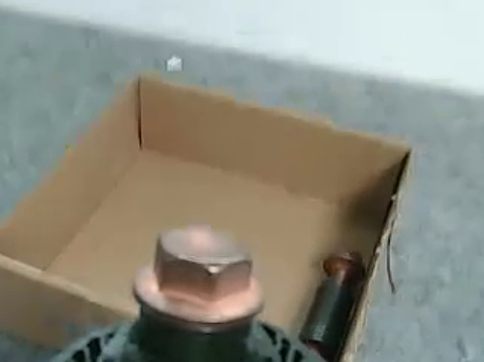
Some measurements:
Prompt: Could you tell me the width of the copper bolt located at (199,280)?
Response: About 1.8 centimetres across.

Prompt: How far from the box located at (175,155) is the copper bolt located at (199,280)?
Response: ~30.1 centimetres

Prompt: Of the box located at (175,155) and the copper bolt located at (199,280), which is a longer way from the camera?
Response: The box is deeper.

